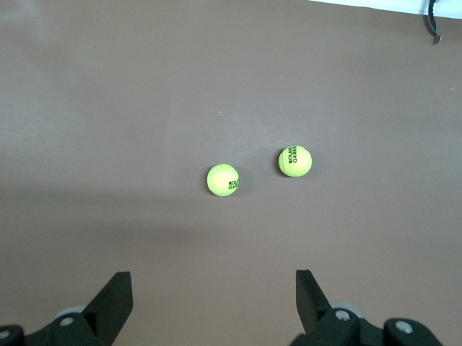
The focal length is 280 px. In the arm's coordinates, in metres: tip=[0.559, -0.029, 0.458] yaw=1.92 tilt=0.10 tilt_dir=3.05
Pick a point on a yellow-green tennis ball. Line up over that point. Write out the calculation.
Yellow-green tennis ball: pixel (221, 176)
Spot straight below the gripper: (217, 195)
Offset right in the image ≈ 0.009 m
Offset up in the image ≈ 0.042 m
Image right, in the arm's axes = (cos(yaw), sin(yaw)) = (cos(1.92), sin(1.92)) = (-0.342, 0.940)
Image up, in the arm's axes = (-sin(yaw), cos(yaw)) = (-0.940, -0.342)
Move = offset right × image right + offset up × image up = 0.009 × (-0.342, 0.940) + 0.042 × (-0.940, -0.342) = (-0.043, -0.006) m
New position = tip + move = (0.559, -0.029) + (-0.043, -0.006) = (0.516, -0.035) m
Distance to move = √((-0.043)² + (-0.006)²) = 0.043 m
Lined up already (within 0.02 m)? 0.043 ≥ 0.02, so no
